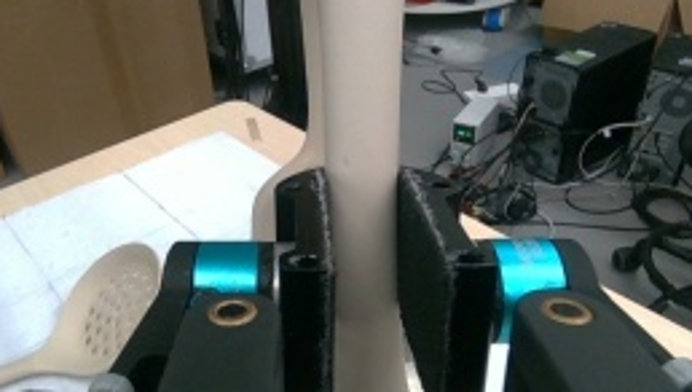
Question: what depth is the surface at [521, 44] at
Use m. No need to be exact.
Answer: 2.70 m

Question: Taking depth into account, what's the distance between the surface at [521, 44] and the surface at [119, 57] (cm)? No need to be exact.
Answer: 176 cm

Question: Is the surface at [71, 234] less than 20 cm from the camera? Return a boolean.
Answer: False

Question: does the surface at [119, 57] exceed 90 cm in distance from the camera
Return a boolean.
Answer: True

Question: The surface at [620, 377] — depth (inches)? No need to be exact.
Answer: 2 in

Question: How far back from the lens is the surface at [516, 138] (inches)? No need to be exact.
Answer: 70 in

